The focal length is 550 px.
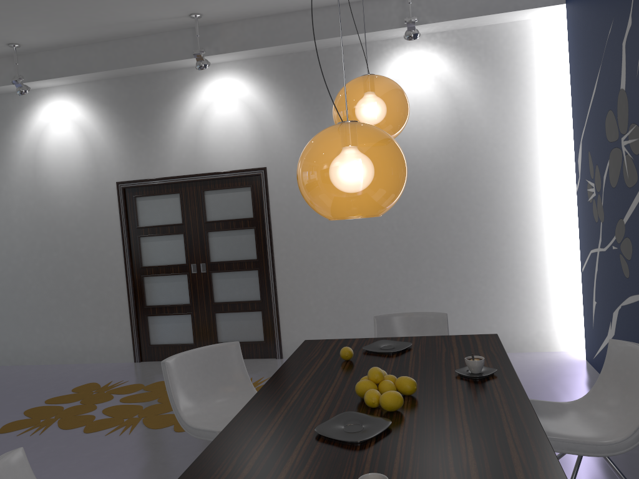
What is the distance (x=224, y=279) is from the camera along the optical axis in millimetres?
6075

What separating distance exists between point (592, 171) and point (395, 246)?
1.95 metres

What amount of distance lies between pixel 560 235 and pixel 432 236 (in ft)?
3.97

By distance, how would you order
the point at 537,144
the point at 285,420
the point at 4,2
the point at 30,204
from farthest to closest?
the point at 30,204, the point at 537,144, the point at 4,2, the point at 285,420

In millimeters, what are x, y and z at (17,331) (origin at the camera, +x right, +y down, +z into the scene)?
(-3601, 1098, 6604)

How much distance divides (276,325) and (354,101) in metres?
3.88

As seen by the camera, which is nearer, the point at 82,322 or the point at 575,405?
the point at 575,405

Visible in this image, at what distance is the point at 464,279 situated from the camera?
552cm

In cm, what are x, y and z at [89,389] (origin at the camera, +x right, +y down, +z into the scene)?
(-224, 146, 539)

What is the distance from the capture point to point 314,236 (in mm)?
5801

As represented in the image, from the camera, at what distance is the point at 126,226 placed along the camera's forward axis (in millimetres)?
6217

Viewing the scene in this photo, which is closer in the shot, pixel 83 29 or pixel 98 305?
pixel 83 29

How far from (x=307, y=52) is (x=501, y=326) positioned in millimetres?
3394

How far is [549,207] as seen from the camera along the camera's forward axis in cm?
532

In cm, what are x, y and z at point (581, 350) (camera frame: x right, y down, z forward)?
(253, 108, 534)

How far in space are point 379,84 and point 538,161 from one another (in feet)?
11.2

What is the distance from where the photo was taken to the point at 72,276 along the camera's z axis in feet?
21.0

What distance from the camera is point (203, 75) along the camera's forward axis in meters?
5.92

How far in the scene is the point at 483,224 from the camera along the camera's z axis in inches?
215

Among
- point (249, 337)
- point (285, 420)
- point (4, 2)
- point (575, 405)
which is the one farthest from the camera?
point (249, 337)

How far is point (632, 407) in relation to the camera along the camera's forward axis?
98.5 inches

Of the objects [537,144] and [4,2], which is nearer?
[4,2]

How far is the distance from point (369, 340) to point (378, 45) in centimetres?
344
